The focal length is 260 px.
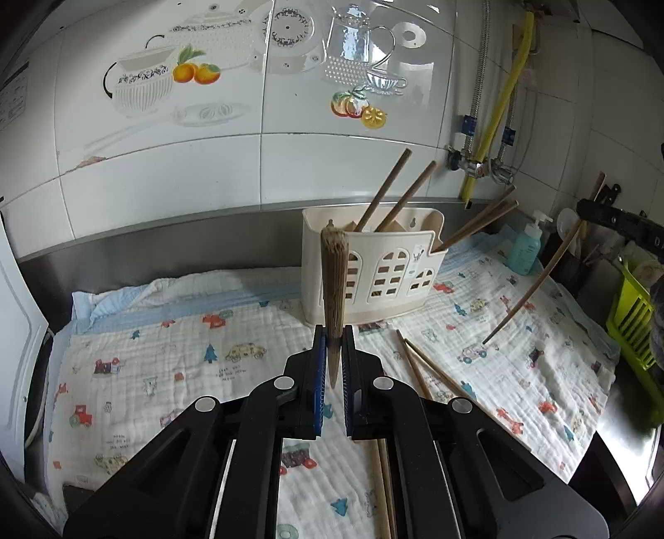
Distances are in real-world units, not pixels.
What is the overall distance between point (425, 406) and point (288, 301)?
31.2 centimetres

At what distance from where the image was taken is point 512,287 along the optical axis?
0.45m

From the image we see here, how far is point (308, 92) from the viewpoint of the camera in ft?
0.97

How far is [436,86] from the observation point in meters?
0.35

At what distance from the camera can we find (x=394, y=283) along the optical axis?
0.32m

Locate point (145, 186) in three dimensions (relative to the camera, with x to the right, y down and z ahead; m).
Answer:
(-0.265, -0.115, 0.272)

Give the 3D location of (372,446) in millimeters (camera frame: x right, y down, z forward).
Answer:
(37, 176, 206)

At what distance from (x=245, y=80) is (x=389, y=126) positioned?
0.24 meters

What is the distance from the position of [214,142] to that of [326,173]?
179 millimetres

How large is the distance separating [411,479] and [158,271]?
404 mm

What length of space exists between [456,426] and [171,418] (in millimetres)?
273

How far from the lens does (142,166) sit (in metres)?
0.26

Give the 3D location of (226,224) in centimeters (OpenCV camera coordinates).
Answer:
(-15.4, -6.3, 33.7)

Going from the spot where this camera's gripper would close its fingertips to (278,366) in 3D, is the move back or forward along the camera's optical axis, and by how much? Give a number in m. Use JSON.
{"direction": "forward", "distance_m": 0.146}

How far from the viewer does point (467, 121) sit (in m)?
0.39

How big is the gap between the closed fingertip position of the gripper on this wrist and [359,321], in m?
0.22

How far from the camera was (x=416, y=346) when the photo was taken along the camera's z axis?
320 millimetres

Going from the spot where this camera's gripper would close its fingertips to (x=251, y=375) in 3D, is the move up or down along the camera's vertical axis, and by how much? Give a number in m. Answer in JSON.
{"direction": "down", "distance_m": 0.087}

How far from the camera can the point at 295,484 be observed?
169 mm

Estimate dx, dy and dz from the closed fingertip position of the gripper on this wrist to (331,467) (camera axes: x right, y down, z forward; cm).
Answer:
(-0.3, 15.2, 5.6)

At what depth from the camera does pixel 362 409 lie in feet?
0.23

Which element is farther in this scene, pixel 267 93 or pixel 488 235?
pixel 488 235

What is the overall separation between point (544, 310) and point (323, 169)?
20.55 inches

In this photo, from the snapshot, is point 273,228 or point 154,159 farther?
point 273,228

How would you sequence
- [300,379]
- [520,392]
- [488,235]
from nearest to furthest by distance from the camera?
[300,379] < [520,392] < [488,235]

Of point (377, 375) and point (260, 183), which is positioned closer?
point (377, 375)

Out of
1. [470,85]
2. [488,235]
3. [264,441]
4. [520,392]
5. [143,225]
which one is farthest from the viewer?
[488,235]
